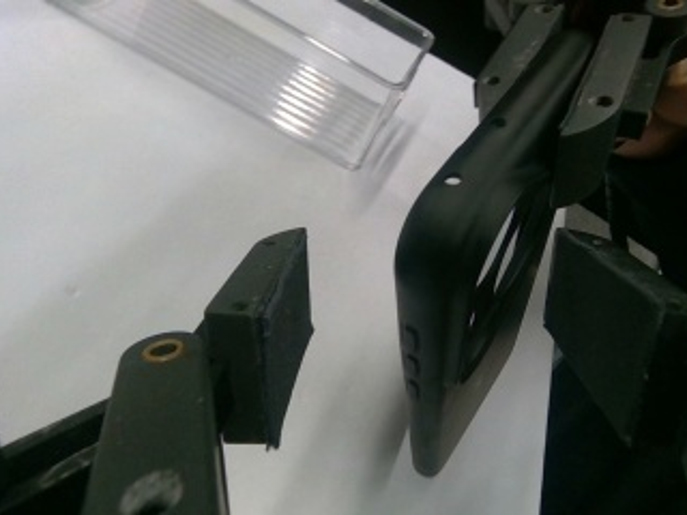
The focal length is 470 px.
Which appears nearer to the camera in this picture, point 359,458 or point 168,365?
point 168,365

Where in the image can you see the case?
(464, 280)

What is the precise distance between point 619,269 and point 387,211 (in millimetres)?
245

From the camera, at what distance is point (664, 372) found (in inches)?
2.71

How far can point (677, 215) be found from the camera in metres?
0.250

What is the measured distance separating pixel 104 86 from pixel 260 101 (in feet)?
0.322

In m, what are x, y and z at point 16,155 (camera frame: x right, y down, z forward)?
(-0.169, -0.053, 0.254)

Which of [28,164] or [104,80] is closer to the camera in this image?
[28,164]

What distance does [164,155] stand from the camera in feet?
0.936

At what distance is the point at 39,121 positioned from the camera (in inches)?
10.70

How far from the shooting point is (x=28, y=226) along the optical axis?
9.19 inches

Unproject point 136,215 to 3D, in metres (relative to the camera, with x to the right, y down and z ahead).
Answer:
(-0.109, -0.022, 0.256)

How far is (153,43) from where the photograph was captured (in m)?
0.341

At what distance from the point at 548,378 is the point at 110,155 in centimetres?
29.1

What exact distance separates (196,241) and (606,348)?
0.219 meters

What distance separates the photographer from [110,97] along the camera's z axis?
11.77 inches

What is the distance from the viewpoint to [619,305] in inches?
3.03

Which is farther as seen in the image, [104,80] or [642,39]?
[104,80]
